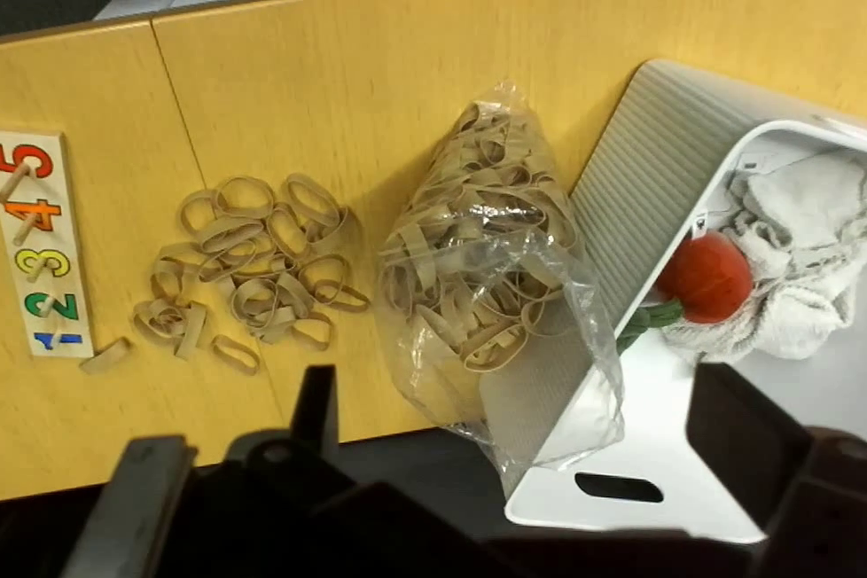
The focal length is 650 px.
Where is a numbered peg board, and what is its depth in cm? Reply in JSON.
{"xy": [58, 333], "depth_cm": 57.8}
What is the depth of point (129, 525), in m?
0.093
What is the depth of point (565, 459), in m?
0.519
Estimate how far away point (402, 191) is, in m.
0.539
